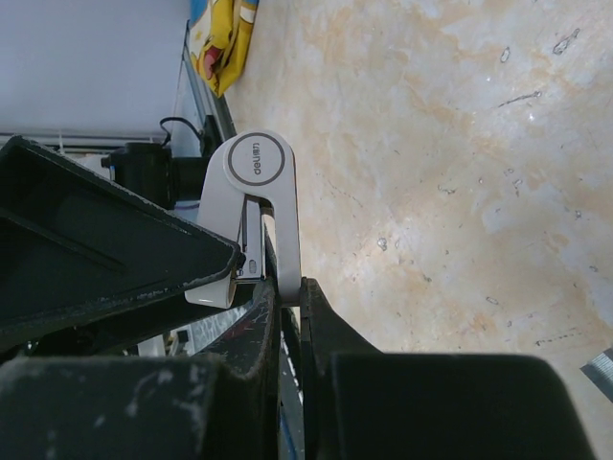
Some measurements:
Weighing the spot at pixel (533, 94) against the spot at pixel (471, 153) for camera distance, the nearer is the spot at pixel (533, 94).
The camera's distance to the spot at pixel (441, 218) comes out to 210 millimeters.
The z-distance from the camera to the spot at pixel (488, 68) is 177 millimeters.
